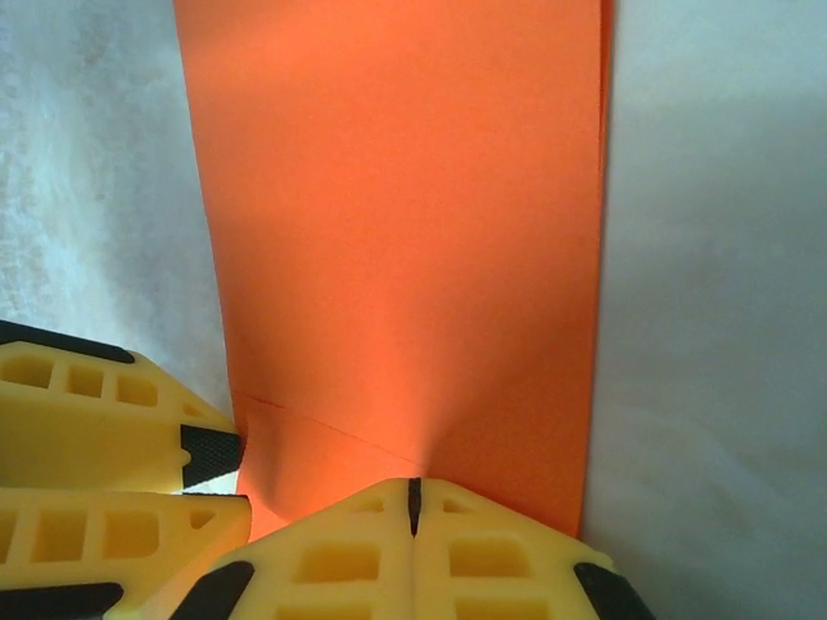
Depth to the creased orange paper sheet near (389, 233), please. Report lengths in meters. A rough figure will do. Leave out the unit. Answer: 0.09
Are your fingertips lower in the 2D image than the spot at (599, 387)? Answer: yes
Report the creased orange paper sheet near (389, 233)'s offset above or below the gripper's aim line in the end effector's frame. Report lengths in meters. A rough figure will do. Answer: 0.05 up
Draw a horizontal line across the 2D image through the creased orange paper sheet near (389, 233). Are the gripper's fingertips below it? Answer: yes
